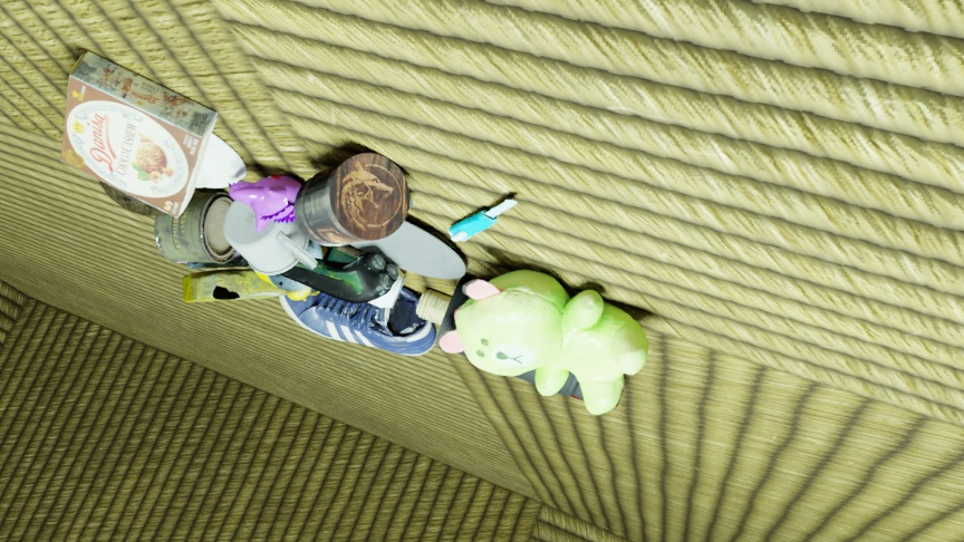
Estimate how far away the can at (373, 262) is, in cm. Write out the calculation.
Opposite edges: (331, 248), (399, 296)
Actual size ~ 10.2 cm
Apparent size = sqrt((399 - 331)**2 + (296 - 248)**2) = 83 px
Focal length ~ 1020 px
Distance = focal length * actual size / apparent size = 1020 * 10.2 / 83 = 125.3 cm
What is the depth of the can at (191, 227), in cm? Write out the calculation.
Opposite edges: (153, 226), (223, 226)
Actual size ~ 8.8 cm
Apparent size = 223 - 153 = 70 px
Distance = focal length * actual size / apparent size = 1020 * 8.8 / 70 = 128.2 cm
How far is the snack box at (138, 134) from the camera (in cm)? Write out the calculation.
Opposite edges: (66, 103), (198, 166)
Actual size ~ 15.1 cm
Apparent size = sqrt((198 - 66)**2 + (166 - 103)**2) = 146 px
Distance = focal length * actual size / apparent size = 1020 * 15.1 / 146 = 105.5 cm
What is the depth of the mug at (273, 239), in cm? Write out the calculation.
Opposite edges: (223, 226), (316, 262)
Actual size ~ 11.7 cm
Apparent size = sqrt((316 - 223)**2 + (262 - 226)**2) = 100 px
Distance = focal length * actual size / apparent size = 1020 * 11.7 / 100 = 119.3 cm
